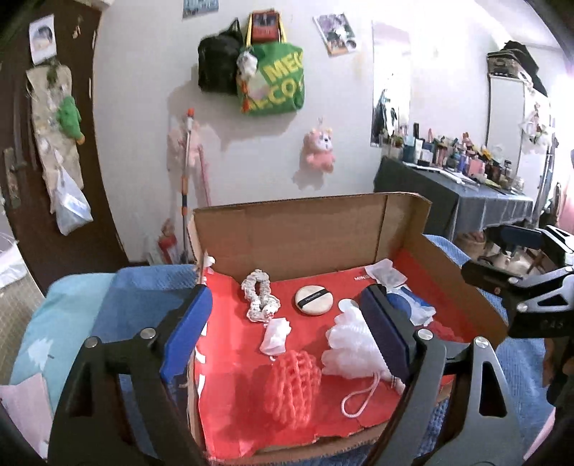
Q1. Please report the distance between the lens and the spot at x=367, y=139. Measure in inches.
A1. The spot at x=367, y=139 sits 47.8 in from the camera.

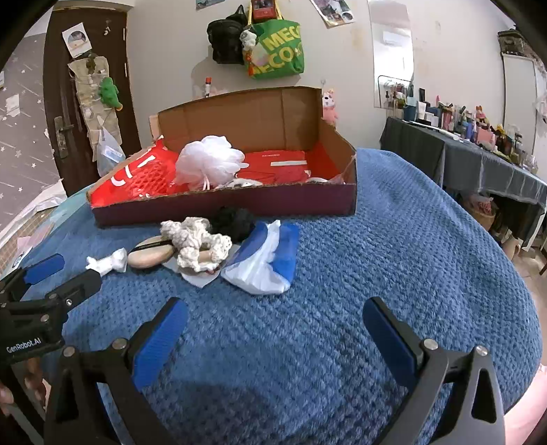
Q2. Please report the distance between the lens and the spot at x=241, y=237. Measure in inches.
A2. The spot at x=241, y=237 sits 7.5 in from the camera.

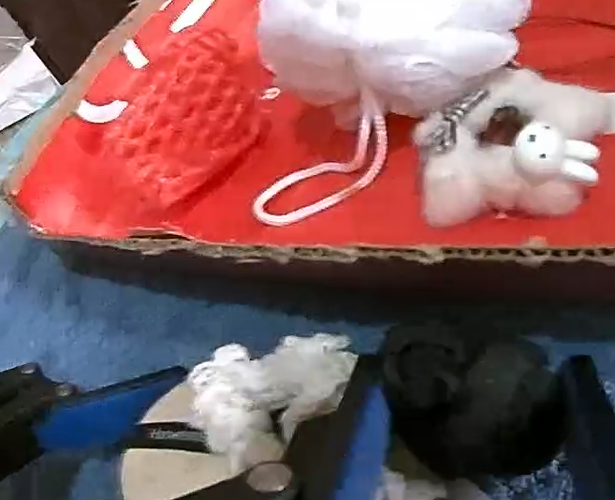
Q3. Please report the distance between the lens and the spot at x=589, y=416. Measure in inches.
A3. The spot at x=589, y=416 sits 3.4 in from the camera.

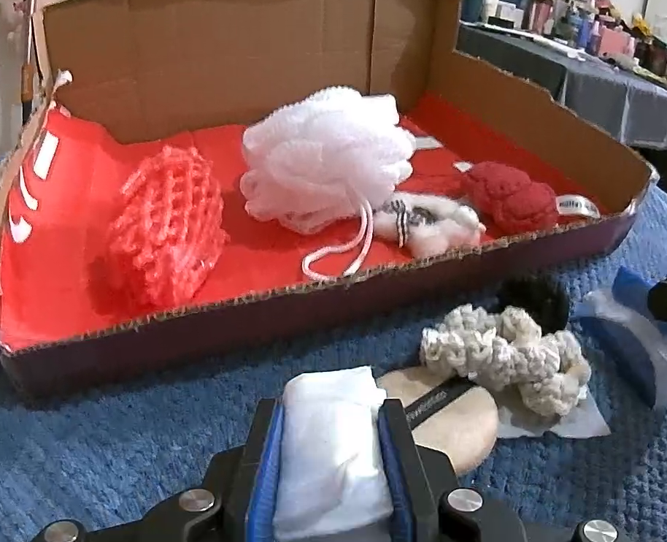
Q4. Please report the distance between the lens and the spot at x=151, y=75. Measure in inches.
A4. The spot at x=151, y=75 sits 12.7 in from the camera.

